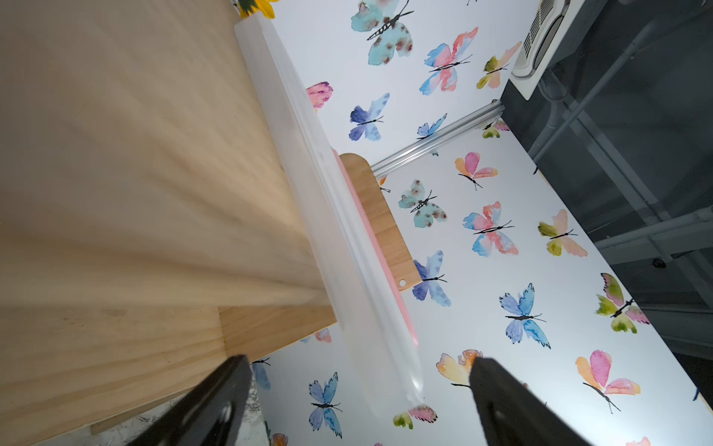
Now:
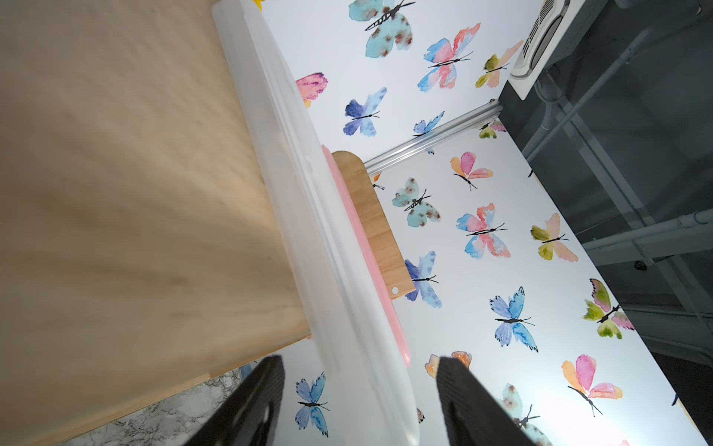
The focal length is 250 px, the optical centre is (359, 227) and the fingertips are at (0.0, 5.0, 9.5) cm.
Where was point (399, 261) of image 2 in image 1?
[405, 255]
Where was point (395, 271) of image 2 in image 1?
[402, 265]
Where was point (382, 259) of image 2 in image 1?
[389, 253]
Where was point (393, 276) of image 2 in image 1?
[400, 269]
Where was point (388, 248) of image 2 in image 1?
[395, 242]
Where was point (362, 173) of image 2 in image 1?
[368, 173]
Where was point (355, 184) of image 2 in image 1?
[361, 183]
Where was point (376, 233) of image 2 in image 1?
[383, 229]
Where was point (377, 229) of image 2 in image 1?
[384, 225]
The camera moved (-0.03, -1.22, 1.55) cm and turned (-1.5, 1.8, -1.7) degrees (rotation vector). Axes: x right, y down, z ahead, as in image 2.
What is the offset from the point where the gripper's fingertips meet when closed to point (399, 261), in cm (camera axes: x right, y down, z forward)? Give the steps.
Match in image 1: (405, 255)
Lens distortion: small, but non-square pixels can throw off triangulation
Depth ≈ 29.6 cm
Right of the camera ≈ 4.7 cm
Down from the camera ≈ 3.8 cm
Offset = (right, down, depth) - fingertips = (4.7, 3.8, 29.6) - (0.0, 5.0, 9.5) = (4.7, -1.2, 20.1) cm
Is that point where the fingertips would close? no
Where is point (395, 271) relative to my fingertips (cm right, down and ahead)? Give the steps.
Match in image 1: (402, 265)
Lens distortion: small
With the camera's turn undone = (402, 265) rotated by (1.5, -1.8, 1.7) degrees = (393, 259)
Disparity in y = 259 - 271 = -12 px
Pixels from centre = 259 - 227 = 32 px
Depth = (focal length × move down - pixels from centre × move ahead) / disparity = (250 × (-1.22) - 32 × 1.55) / (-12) = (-305 - 49.6) / (-12) = -354.6 / (-12) = 29.6 cm
Right of the camera ≈ 4.2 cm
Down from the camera ≈ 4.9 cm
Offset = (right, down, depth) - fingertips = (4.2, 4.9, 29.6) - (0.0, 5.0, 9.5) = (4.2, -0.1, 20.1) cm
Is that point where the fingertips would close? no
